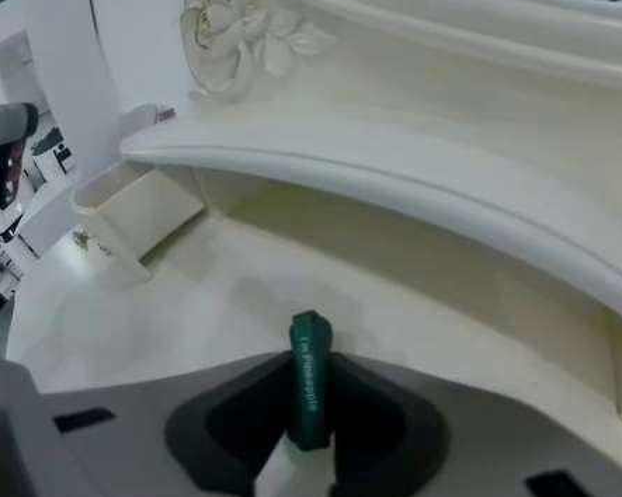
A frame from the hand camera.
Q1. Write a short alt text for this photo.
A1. Gripper holding a small green item at a white dresser

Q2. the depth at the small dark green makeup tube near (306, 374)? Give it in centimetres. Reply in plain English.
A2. Looking through the camera, the small dark green makeup tube near (306, 374) is about 9.7 cm away.

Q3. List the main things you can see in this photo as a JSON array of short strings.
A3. ["dark green item with white lettering", "black gripper fingers", "cream-white furniture with a curved shelf", "carved flower decoration", "small open drawer"]

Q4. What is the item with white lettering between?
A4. The two black gripper fingers

